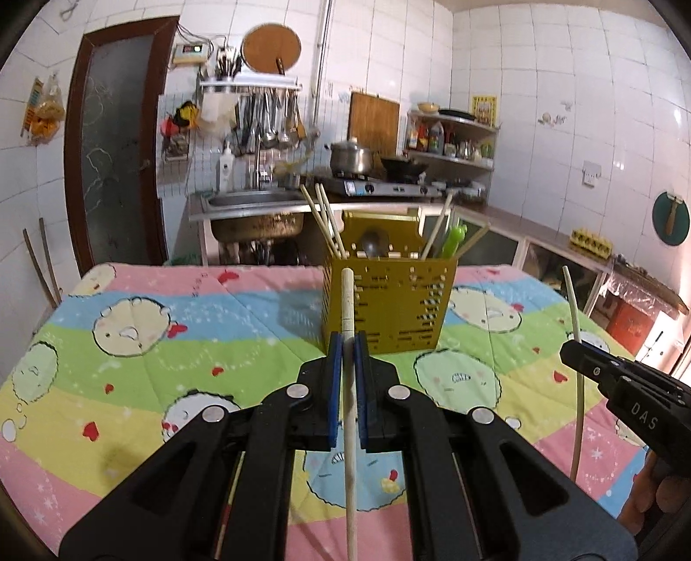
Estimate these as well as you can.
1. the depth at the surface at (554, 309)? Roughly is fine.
The surface at (554, 309) sits 0.43 metres from the camera.
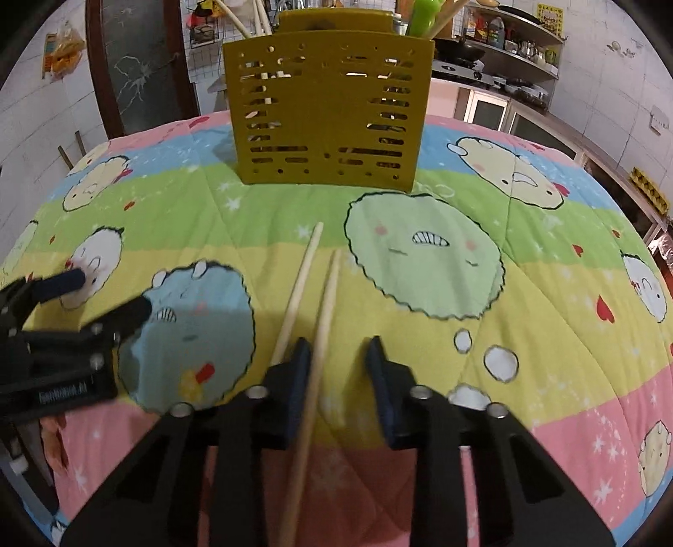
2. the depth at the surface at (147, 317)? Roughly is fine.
The surface at (147, 317) sits 0.12 metres from the camera.
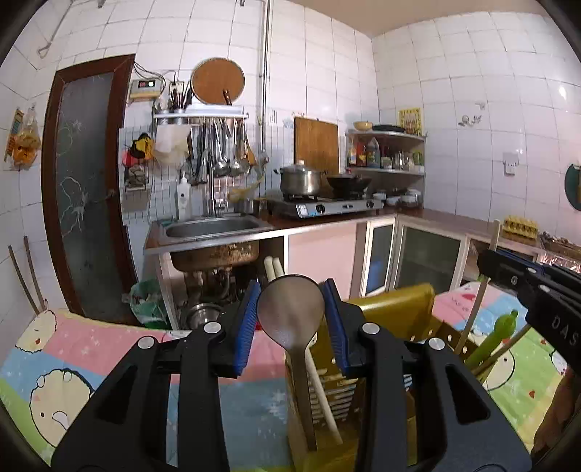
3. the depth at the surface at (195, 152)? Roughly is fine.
The surface at (195, 152) sits 1.19 metres from the camera.
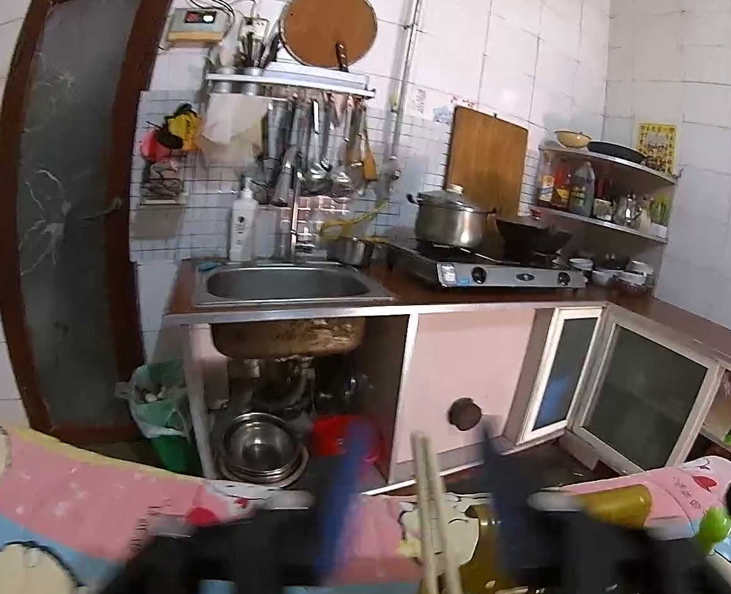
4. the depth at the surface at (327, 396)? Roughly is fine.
The surface at (327, 396) sits 1.39 metres from the camera.
